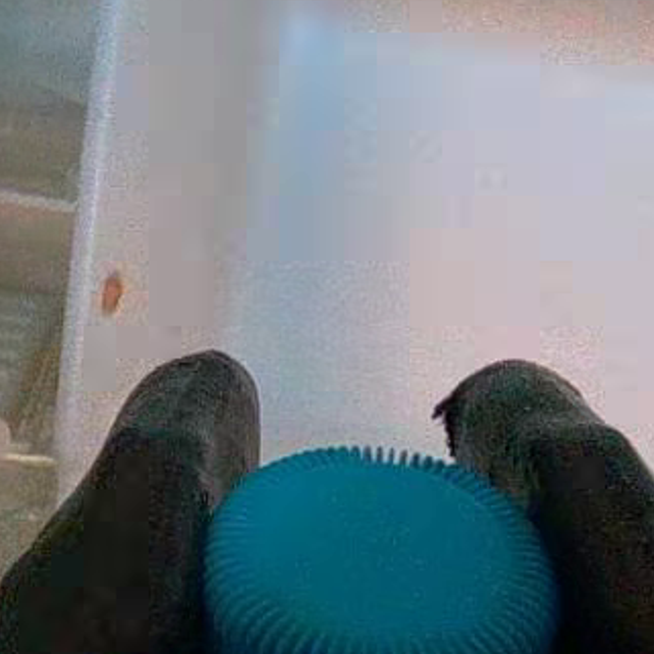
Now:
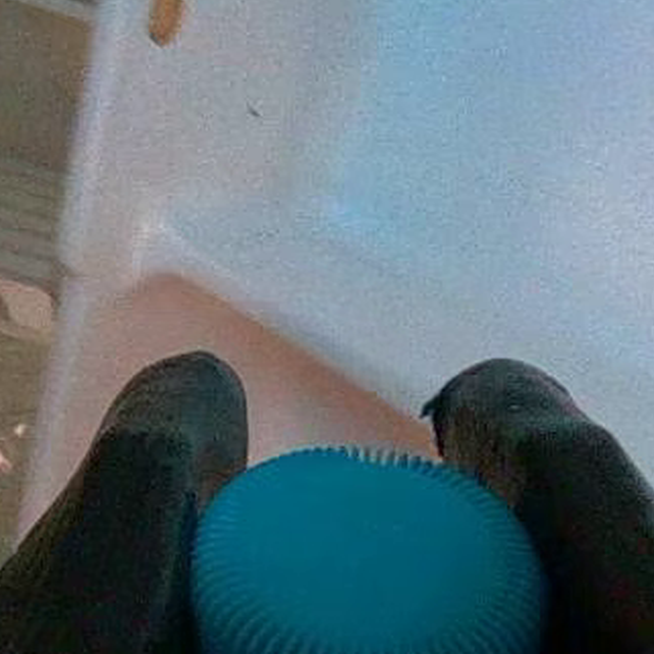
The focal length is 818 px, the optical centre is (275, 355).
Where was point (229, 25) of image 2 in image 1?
[152, 291]
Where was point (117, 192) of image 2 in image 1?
[91, 408]
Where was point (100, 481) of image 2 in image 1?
on the gripper
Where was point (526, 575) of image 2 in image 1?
on the gripper
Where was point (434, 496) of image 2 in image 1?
on the gripper
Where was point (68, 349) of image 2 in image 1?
hidden
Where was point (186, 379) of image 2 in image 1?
on the gripper
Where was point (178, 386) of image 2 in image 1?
on the gripper
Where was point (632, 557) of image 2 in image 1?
on the gripper
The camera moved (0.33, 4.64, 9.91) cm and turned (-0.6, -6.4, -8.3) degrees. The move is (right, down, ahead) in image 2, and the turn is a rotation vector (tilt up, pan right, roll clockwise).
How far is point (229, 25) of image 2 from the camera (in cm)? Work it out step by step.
Same point in image 1: (152, 291)
Lens distortion: small
With the camera's turn undone = (152, 291) rotated by (0.6, 6.4, 8.3) degrees = (255, 273)
Shift in y = 273 - 25 = 248 px
Pixels from centre = 273 - 355 = -82 px
Depth = (focal length * move down - pixels from centre * move ahead) / shift = (818 * 4.64 - (-82) * 9.91) / 248 = (3795.52 - (-812.62)) / 248 = 4608.14 / 248 = 18.6 cm
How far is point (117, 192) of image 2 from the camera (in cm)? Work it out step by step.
Same point in image 1: (91, 408)
Lens distortion: small
With the camera's turn undone = (91, 408) rotated by (0.6, 6.4, 8.3) degrees = (180, 378)
Shift in y = 378 - 192 = 186 px
Pixels from centre = 378 - 355 = 23 px
Depth = (focal length * move down - pixels from centre * move ahead) / shift = (818 * 4.64 - 23 * 9.91) / 186 = (3795.52 - 227.93) / 186 = 3567.59 / 186 = 19.2 cm
